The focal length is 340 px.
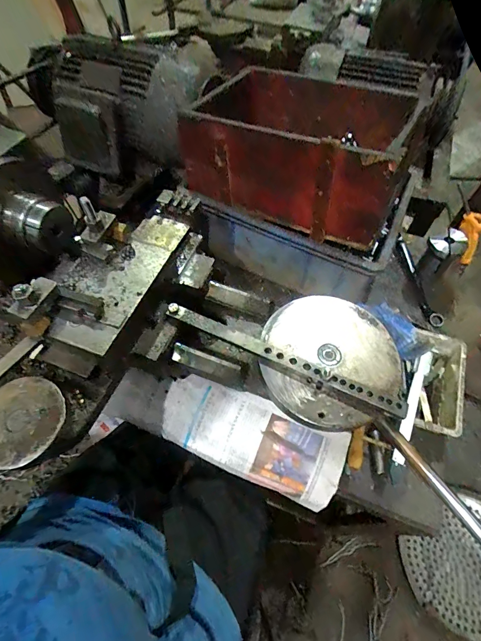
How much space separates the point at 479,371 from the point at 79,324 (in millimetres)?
1572

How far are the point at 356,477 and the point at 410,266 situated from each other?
471mm

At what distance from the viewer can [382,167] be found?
0.46m

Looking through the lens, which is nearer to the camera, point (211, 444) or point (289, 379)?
point (289, 379)

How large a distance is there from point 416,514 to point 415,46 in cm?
134.9

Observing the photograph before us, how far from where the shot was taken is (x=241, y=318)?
54.8cm

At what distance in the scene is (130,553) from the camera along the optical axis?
1.437 ft

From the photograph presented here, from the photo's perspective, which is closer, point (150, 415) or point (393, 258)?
point (150, 415)

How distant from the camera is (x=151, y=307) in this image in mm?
473

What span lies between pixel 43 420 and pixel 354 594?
108.2 cm

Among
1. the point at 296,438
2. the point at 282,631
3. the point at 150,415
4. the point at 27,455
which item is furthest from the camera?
the point at 282,631

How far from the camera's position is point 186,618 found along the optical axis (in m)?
0.40

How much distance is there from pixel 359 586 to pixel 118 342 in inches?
42.73

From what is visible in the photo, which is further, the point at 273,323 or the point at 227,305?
the point at 227,305

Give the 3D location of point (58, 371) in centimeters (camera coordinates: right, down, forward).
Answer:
(-22.9, 6.4, 42.9)

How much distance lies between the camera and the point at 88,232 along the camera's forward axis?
0.45 meters

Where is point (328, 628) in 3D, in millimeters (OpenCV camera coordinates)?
(246, 859, 952)

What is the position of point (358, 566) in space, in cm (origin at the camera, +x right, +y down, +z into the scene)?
(35.9, 74.7, 103.5)

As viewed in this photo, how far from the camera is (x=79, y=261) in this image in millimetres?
462

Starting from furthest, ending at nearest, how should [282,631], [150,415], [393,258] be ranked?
1. [282,631]
2. [393,258]
3. [150,415]

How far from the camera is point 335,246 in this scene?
0.58 m

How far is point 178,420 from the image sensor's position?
1.757 feet

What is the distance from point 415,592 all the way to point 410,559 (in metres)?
0.09
